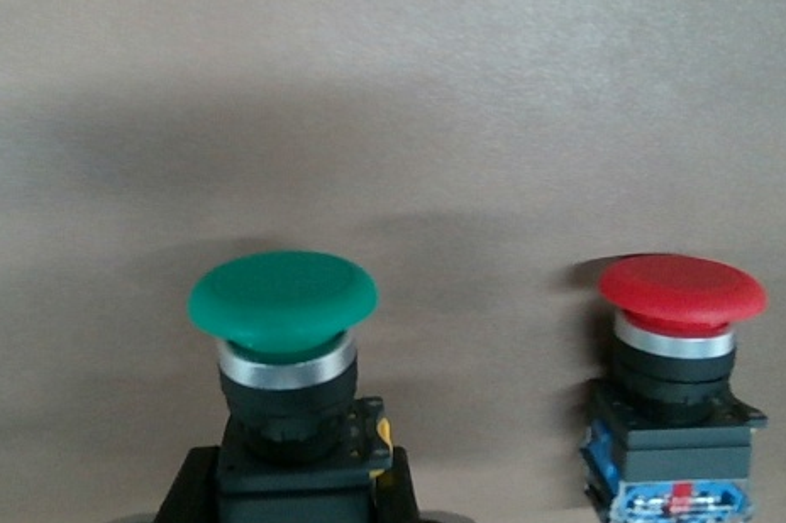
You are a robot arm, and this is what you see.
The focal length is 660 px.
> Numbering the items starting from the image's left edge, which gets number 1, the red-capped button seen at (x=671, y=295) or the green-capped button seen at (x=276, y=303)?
the green-capped button
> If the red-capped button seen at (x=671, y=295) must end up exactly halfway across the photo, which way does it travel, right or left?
left
